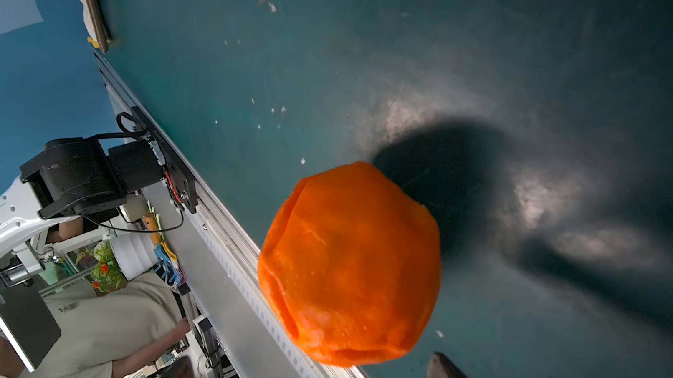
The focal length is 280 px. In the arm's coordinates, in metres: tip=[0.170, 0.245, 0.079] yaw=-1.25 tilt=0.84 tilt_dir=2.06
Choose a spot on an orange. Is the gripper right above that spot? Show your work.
Orange: at (349, 258)
Where the gripper would land: (422, 264)
Offset right in the image ~ -0.002 m
Offset up in the image ~ 0.036 m
Image right, in the arm's axes = (cos(yaw), sin(yaw)) = (cos(-1.25), sin(-1.25)) = (0.315, -0.949)
Image up, in the arm's axes = (-sin(yaw), cos(yaw)) = (0.949, 0.315)
Move = offset right * image right + offset up * image up = -0.002 * (0.315, -0.949) + 0.036 * (0.949, 0.315) = (0.034, 0.013) m
Target = tip + move = (0.170, 0.245) + (0.034, 0.013) = (0.204, 0.258) m
Length of the move = sqrt(0.034**2 + 0.013**2) = 0.036 m
Lined up (within 0.02 m)? 0.036 >= 0.02, so no
